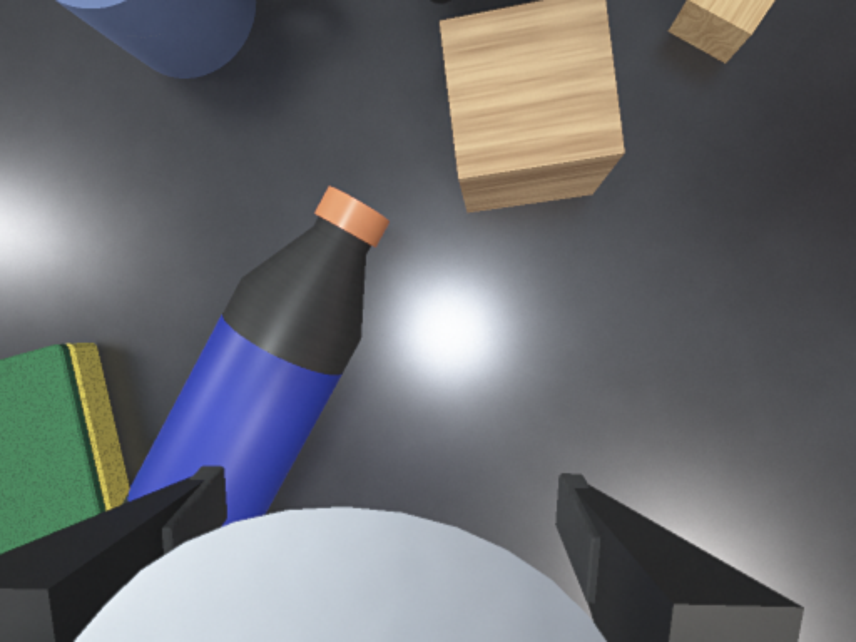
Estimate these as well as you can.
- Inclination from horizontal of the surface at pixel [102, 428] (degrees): 90 deg
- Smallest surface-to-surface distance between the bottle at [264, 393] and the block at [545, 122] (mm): 33 mm
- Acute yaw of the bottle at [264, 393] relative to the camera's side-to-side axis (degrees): 61 deg
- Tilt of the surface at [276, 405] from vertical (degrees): 53 deg
